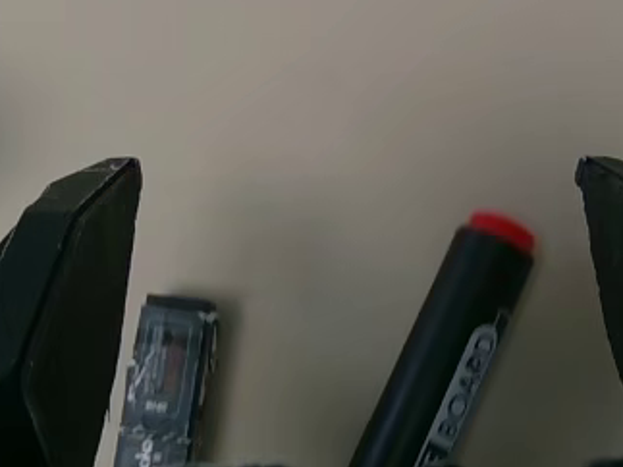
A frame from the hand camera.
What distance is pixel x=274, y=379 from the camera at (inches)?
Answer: It's about 6.9 in away.
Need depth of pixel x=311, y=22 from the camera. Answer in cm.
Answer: Somewhere near 18.9 cm.
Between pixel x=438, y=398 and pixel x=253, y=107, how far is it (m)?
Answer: Just about 0.080 m.
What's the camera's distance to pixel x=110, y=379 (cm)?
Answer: I'd estimate 10.9 cm.
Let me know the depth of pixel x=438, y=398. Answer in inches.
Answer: Depth: 6.4 in.
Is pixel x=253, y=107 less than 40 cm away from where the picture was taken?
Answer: yep
